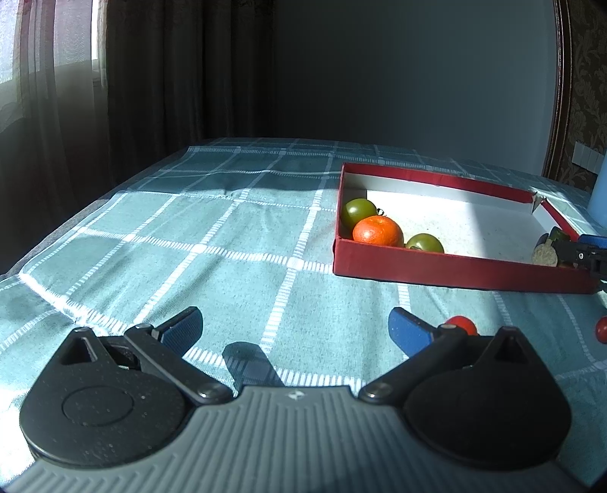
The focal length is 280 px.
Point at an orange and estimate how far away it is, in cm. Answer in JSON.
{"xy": [376, 230], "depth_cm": 21.7}
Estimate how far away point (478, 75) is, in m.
0.801
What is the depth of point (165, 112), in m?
0.734
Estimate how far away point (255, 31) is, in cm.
97.8
